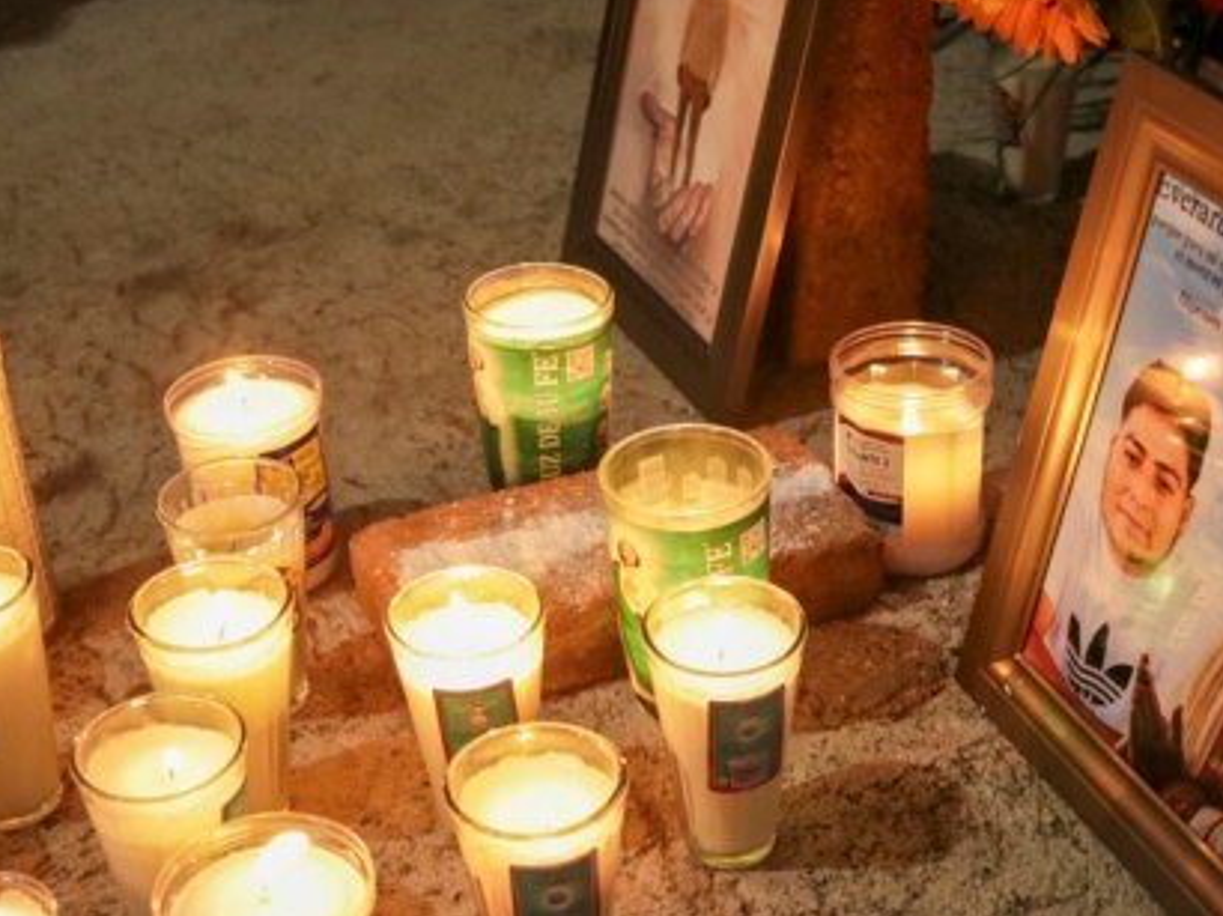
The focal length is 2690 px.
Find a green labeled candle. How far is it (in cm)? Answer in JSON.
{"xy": [681, 517], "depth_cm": 108.2}
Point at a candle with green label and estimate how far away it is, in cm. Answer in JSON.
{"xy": [726, 708], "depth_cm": 102.7}
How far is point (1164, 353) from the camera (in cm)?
104.4
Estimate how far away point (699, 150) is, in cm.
137.1
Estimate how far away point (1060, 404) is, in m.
1.091
